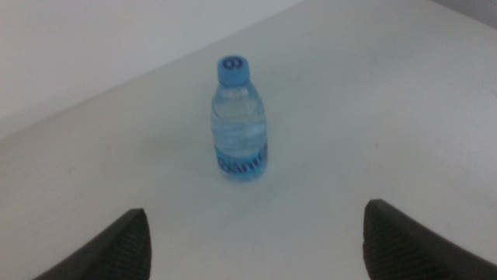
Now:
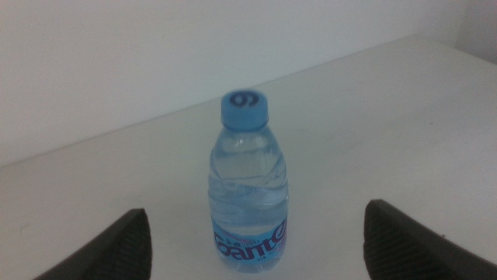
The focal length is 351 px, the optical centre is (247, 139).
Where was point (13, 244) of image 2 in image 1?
[62, 184]
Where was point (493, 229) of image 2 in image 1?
[415, 135]
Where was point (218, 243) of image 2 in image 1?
[221, 164]
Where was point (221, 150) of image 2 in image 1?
[219, 100]
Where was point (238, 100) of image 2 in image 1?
[229, 65]
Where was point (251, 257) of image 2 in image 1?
[245, 170]
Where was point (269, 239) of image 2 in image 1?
[256, 158]
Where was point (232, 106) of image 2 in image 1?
[225, 69]
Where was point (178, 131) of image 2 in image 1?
[171, 82]
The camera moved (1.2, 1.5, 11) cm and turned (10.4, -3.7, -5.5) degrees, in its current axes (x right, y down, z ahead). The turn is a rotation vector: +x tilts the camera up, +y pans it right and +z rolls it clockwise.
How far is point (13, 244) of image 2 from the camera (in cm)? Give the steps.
Match in image 1: (62, 184)
Lens distortion: small
With the camera's turn undone = (62, 184) rotated by (-10.4, 3.7, 5.5) degrees = (78, 231)
Shift in x = 78 - 13 = 65 px
Pixels from centre = 78 - 247 = -169 px
Depth = (focal length * move right - pixels from centre * move ahead) / shift = (351 * 1.2 - (-169) * 11) / 65 = (421.2 - (-1859)) / 65 = 2280.2 / 65 = 35.1 cm
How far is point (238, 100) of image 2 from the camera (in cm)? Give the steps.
Match in image 1: (229, 65)
Lens distortion: small
With the camera's turn undone = (229, 65) rotated by (-10.4, 3.7, 5.5) degrees = (256, 129)
Shift in y = 129 - 100 = 29 px
Pixels from centre = 129 - 139 = -10 px
Depth = (focal length * move down - pixels from centre * move ahead) / shift = (351 * 1.5 - (-10) * 11) / 29 = (526.5 - (-110)) / 29 = 636.5 / 29 = 21.9 cm
